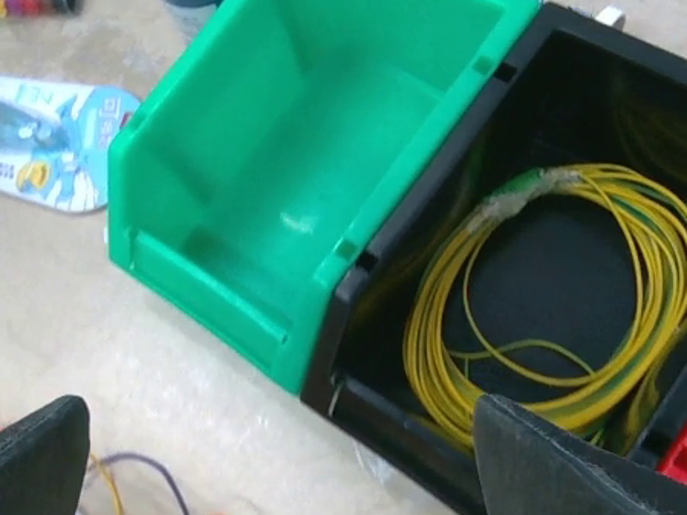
<question>How big is the sideways gap from the hand to the black bin located at (591, 98), and which way?</question>
<answer>125 millimetres to the right.</answer>
<question>Under 100 millimetres from my fingertips to the green bin located at (285, 133)?</question>
<answer>No.</answer>
<question>100 millimetres forward along the gripper axis — would that still leave it short of the black bin located at (591, 98)?</question>
<answer>Yes.</answer>
